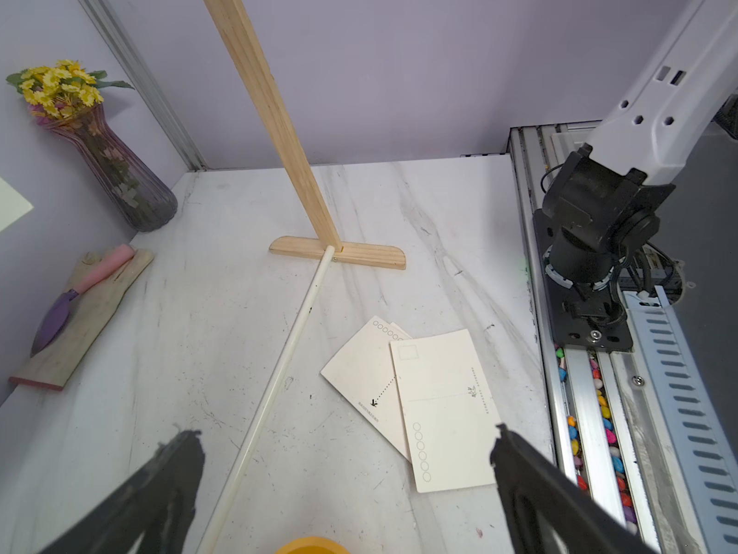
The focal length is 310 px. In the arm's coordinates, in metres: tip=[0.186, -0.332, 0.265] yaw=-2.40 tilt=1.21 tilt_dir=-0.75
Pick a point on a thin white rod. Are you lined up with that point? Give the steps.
Thin white rod: at (311, 295)
Spot straight below the gripper: (411, 527)
Offset right in the image ≈ -0.102 m
Offset up in the image ≈ 0.236 m
Image right, in the arm's axes = (cos(yaw), sin(yaw)) = (cos(-2.40), sin(-2.40)) = (-0.737, -0.675)
Image up, in the arm's axes = (-sin(yaw), cos(yaw)) = (0.675, -0.737)
Move = offset right * image right + offset up * image up = -0.102 * (-0.737, -0.675) + 0.236 * (0.675, -0.737) = (0.234, -0.105) m
New position = tip + move = (0.186, -0.332) + (0.234, -0.105) = (0.420, -0.437) m
Length of the move = sqrt(0.234^2 + (-0.105)^2) = 0.256 m
Lined up (within 0.02 m)? 0.256 >= 0.02, so no
